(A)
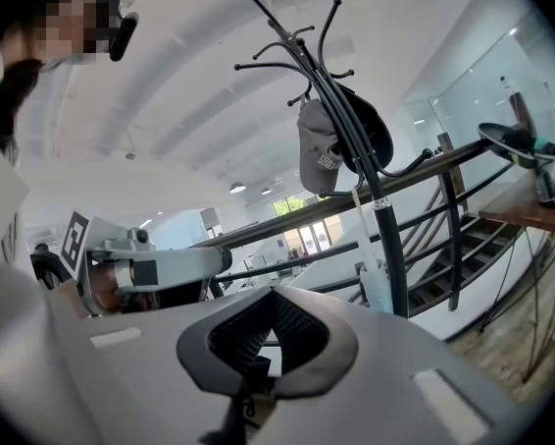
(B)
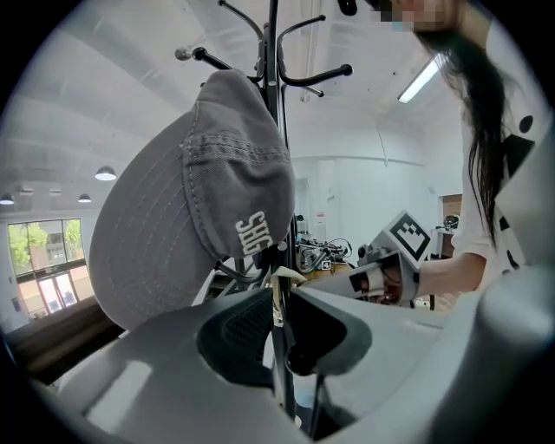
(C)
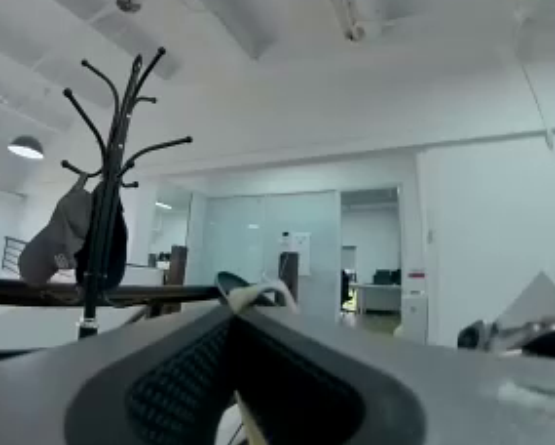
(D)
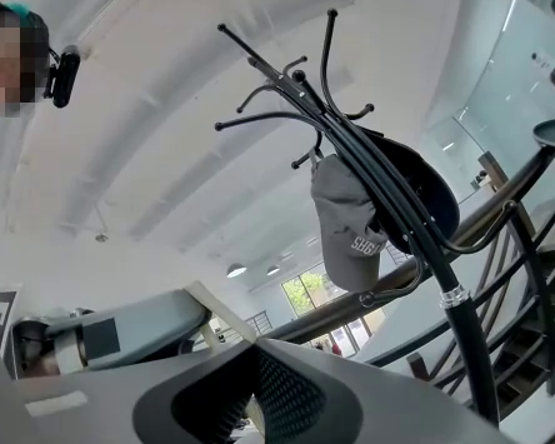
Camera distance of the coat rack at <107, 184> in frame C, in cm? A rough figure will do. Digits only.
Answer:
67
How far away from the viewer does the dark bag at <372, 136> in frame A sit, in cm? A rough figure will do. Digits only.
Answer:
31
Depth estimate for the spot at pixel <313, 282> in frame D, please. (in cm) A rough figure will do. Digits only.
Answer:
602
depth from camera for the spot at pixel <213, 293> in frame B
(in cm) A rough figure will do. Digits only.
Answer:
230
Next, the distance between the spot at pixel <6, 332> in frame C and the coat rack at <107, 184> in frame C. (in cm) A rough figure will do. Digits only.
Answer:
197
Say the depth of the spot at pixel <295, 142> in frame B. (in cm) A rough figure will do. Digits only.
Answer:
215
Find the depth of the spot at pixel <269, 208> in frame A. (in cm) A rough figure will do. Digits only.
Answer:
642
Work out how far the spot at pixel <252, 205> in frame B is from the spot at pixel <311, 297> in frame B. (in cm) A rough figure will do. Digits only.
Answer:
7
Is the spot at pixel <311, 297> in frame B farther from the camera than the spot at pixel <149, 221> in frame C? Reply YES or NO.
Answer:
NO
